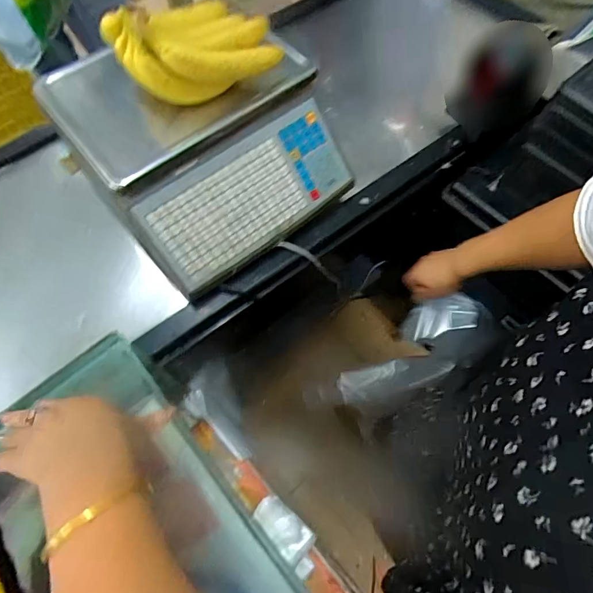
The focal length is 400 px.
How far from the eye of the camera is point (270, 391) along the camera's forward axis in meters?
1.319

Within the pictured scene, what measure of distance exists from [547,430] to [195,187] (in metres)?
0.471

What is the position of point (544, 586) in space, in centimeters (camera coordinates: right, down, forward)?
(10.6, 12.4, 17.0)

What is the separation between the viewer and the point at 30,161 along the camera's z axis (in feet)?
2.283

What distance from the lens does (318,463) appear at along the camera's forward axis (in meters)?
1.261

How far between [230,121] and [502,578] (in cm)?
53.4

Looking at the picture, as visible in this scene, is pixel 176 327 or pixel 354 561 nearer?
pixel 176 327

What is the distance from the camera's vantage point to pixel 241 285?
23.37 inches

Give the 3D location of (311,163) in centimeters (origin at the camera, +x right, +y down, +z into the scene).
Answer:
(2.2, -20.2, 60.0)

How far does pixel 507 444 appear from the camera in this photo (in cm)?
22.8

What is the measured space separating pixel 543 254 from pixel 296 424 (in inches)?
40.38

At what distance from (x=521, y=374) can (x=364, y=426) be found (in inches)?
23.22

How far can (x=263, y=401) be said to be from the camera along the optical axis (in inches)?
51.25

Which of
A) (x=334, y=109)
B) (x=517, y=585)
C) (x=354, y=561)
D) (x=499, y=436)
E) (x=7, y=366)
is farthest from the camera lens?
(x=354, y=561)

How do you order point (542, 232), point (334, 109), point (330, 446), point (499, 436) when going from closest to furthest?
point (499, 436) < point (542, 232) < point (334, 109) < point (330, 446)

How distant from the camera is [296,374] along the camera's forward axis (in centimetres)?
134.5

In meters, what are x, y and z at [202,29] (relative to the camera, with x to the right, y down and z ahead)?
(-0.122, -0.346, 0.514)

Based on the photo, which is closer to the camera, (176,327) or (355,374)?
(176,327)

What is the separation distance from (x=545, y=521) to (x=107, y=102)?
1043 mm

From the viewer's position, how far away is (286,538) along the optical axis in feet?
1.913

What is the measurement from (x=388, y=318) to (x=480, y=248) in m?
0.886

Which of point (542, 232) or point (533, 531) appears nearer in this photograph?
point (533, 531)

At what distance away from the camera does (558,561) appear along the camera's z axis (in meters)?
0.171
